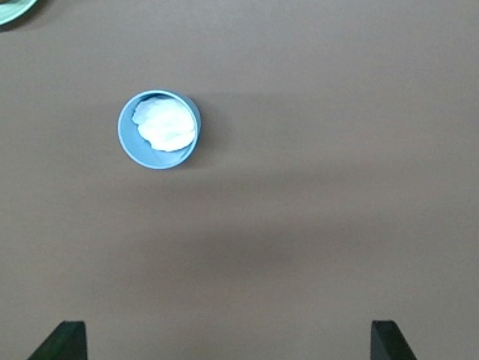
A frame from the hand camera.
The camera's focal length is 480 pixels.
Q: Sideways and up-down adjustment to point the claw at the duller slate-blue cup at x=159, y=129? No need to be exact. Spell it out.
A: Left by four inches, then up by two inches.
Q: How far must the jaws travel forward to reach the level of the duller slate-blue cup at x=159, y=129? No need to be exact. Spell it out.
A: Sixteen inches.
